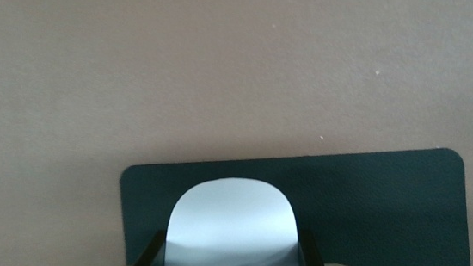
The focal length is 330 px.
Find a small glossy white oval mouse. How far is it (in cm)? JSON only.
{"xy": [229, 240], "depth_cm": 14.4}
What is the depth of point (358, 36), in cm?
19.5
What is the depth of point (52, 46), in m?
0.215
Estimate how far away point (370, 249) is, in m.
0.196
